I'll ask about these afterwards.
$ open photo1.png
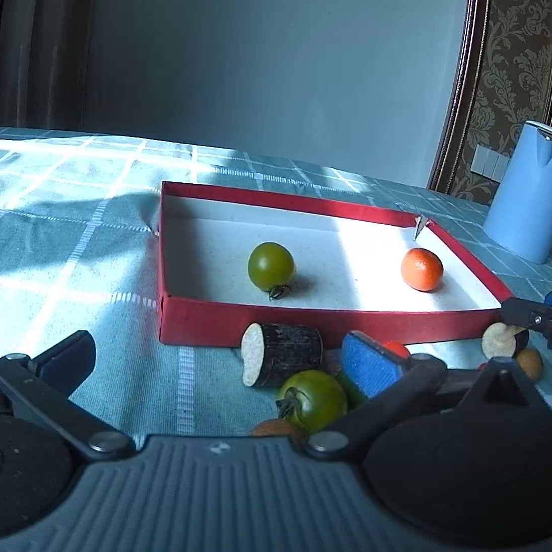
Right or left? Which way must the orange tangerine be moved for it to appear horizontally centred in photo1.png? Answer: left
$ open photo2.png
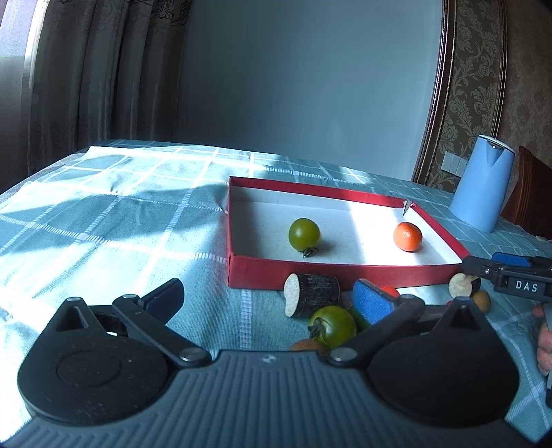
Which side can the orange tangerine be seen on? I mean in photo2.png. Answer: right
